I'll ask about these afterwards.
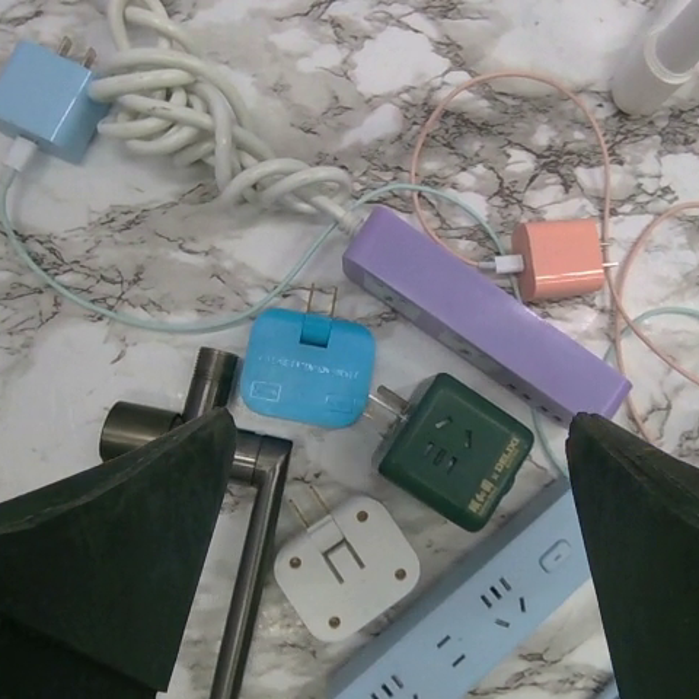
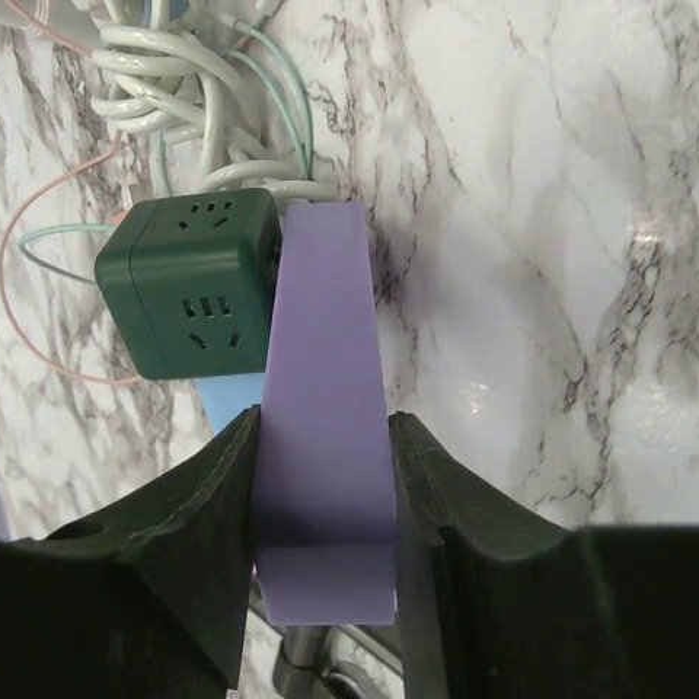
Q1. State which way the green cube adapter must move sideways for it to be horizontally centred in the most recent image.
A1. Right

